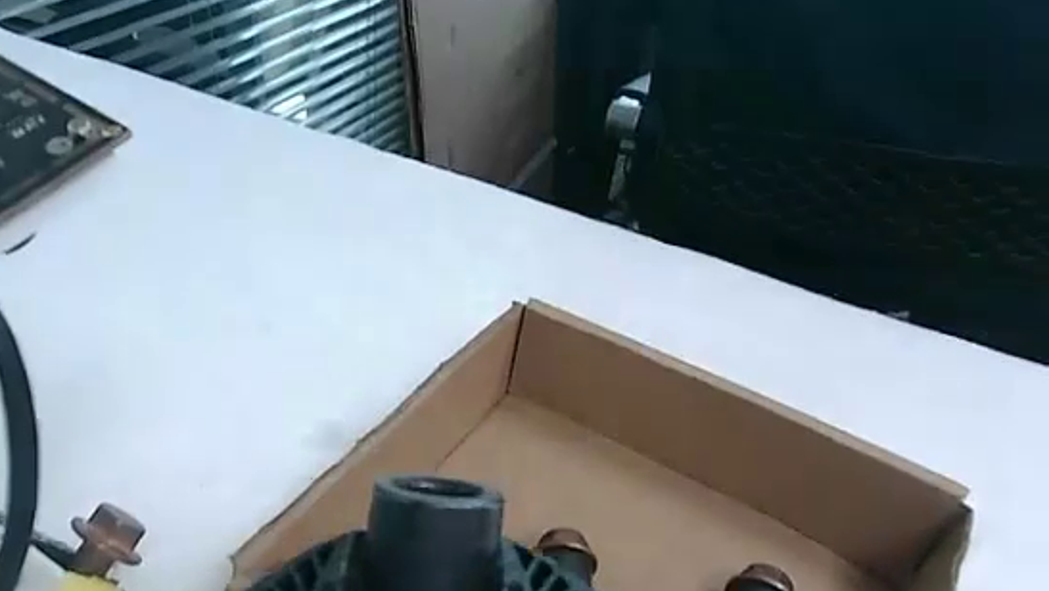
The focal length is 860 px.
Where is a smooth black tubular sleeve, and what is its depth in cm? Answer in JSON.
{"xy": [424, 576], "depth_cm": 11.9}
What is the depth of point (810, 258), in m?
0.694
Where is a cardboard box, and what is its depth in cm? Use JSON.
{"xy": [689, 476], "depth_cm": 30.0}
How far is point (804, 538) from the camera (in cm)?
28.3
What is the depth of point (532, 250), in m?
0.417
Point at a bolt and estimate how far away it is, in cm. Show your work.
Pixel: (110, 534)
Opposite edges: (107, 503), (110, 570)
Size in the image = √((110 - 107)² + (570 - 503)²) = 67 px
Real size ≈ 1.8 cm
Distance = focal length × real size / size in the image = 860 × 1.8 / 67 = 23.1 cm
